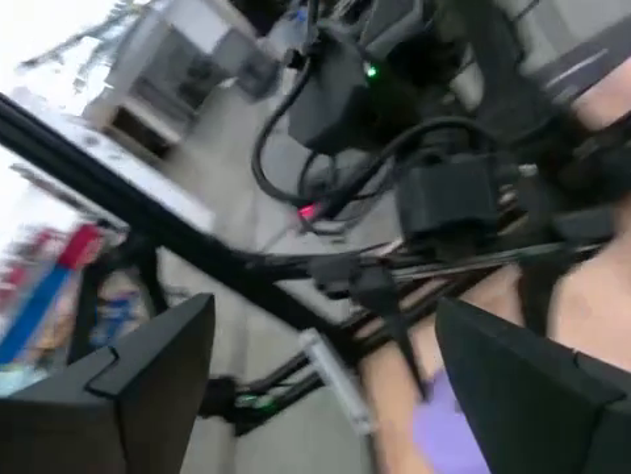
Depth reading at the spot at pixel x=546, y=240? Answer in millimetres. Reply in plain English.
Approximately 261 millimeters.

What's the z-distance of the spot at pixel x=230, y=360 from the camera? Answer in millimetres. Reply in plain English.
Around 2748 millimeters.

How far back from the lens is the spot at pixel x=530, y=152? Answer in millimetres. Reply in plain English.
Roughly 458 millimeters.

